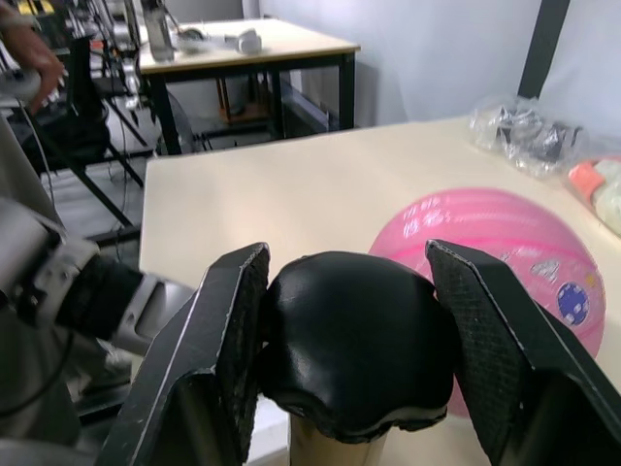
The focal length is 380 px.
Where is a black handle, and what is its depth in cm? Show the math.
Location: (354, 340)
Endpoints: (269, 343), (459, 353)
Size in the image = √((459 - 269)² + (353 - 343)²) = 190 px
Physical size ≈ 3.9 cm
Depth = focal length × physical size / size in the image = 380 × 3.9 / 190 = 7.8 cm
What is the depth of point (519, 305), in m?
0.06
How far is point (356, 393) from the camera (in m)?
0.07
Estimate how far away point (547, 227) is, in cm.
25.0
